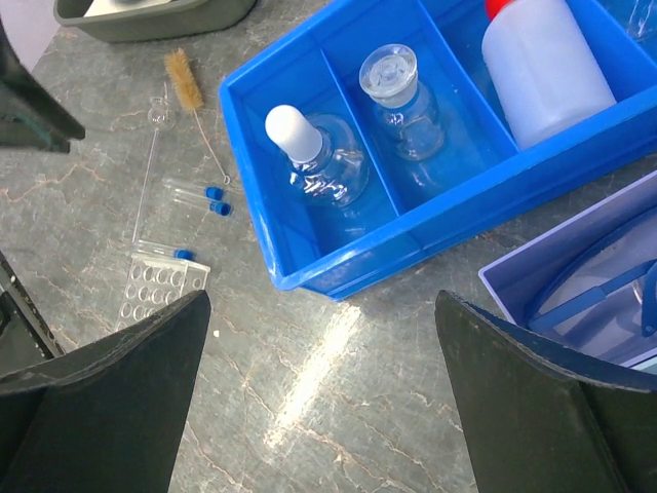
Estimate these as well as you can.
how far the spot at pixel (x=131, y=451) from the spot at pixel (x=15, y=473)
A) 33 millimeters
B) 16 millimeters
A)

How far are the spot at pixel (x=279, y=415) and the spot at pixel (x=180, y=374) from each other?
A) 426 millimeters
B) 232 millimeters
B)

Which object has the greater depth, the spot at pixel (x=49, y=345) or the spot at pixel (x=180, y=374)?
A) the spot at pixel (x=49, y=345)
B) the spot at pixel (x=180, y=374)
A)

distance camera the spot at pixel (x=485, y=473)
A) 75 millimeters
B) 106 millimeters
B)

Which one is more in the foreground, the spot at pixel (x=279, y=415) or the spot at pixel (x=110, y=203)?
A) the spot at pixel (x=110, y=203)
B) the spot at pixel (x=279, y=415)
B)

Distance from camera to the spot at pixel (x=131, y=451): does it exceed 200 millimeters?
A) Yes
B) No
B)

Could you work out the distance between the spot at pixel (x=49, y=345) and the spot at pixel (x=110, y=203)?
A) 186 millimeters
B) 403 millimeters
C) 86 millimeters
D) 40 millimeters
A)

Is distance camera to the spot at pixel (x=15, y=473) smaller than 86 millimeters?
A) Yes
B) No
A)

